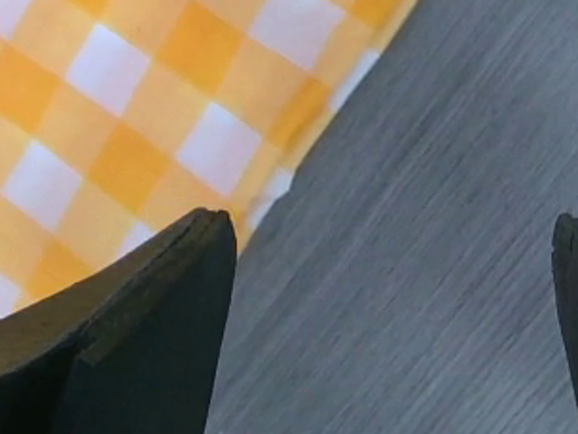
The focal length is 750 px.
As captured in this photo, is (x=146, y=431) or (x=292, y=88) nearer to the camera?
(x=146, y=431)

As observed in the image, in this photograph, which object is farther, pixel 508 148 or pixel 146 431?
pixel 508 148

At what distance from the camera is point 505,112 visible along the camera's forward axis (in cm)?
23.6

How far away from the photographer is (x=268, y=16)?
250mm

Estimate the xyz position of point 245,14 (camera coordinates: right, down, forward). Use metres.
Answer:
(-0.015, -0.069, 0.253)

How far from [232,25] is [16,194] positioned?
103mm

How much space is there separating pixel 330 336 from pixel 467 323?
0.157ft

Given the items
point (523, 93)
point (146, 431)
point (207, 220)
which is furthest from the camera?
point (523, 93)

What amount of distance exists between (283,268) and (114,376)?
175mm

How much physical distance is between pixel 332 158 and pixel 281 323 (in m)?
0.061

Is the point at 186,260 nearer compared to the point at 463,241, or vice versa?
the point at 186,260

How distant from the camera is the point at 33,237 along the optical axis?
0.290 metres

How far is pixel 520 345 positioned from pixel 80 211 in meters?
0.162

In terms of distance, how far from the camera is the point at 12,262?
0.295m

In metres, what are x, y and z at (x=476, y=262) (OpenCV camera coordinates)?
(0.063, 0.015, 0.246)

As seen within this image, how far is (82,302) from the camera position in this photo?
102 millimetres

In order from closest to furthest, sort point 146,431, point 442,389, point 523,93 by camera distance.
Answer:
1. point 146,431
2. point 523,93
3. point 442,389

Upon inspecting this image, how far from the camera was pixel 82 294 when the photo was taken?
4.10 inches

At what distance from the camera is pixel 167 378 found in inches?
4.52

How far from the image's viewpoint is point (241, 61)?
10.05 inches

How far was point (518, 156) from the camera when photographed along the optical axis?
23.7cm

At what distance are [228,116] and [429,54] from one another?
7.2 centimetres

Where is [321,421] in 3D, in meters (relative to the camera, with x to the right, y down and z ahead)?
(0.012, 0.071, 0.272)
